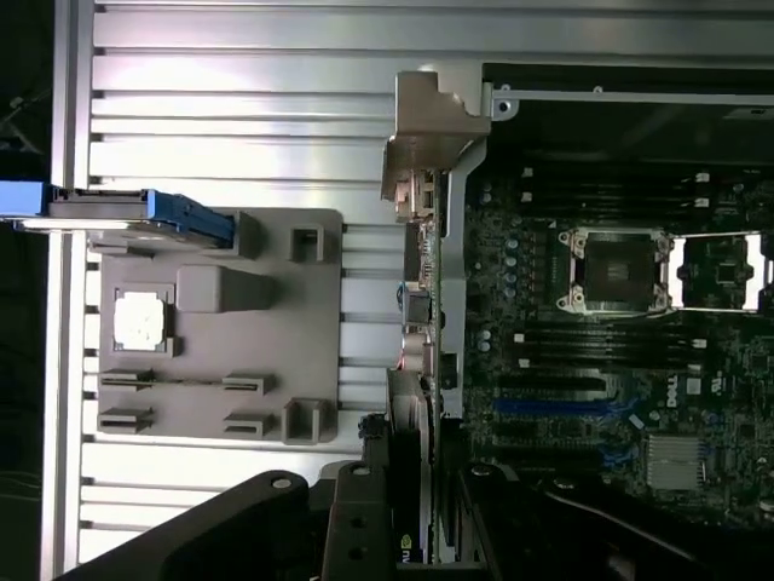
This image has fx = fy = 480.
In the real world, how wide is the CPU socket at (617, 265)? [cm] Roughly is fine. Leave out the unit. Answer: 8
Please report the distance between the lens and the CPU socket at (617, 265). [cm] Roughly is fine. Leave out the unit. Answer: 40
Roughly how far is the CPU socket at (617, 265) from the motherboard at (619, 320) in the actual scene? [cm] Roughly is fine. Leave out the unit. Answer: 5
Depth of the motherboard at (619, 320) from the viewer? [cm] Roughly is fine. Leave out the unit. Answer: 40
